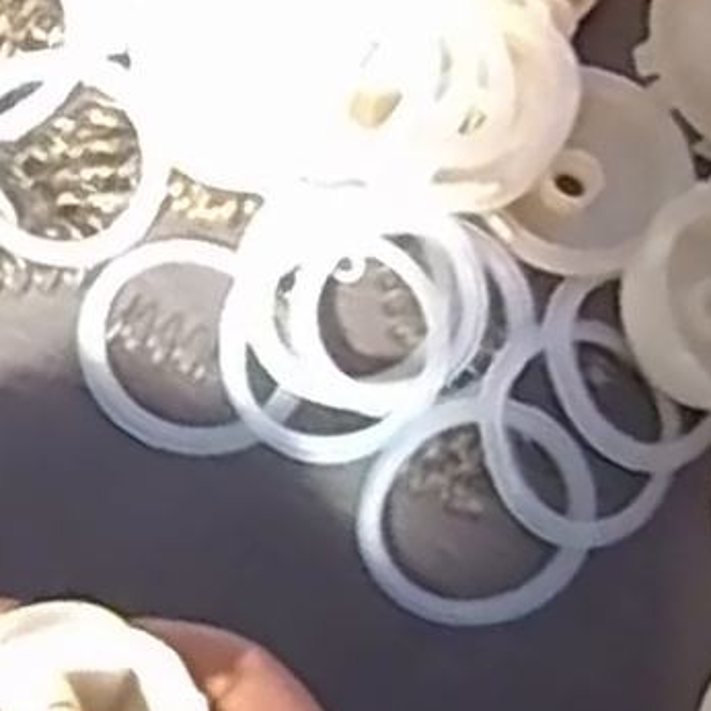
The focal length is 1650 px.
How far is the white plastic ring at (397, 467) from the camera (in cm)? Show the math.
Opposite edges: (399, 429), (528, 616)
True size ≈ 5.2 cm
Apparent size = √((528 − 399)² + (616 − 429)²) = 227 px
Distance = focal length × true size / apparent size = 1650 × 5.2 / 227 = 37.8 cm
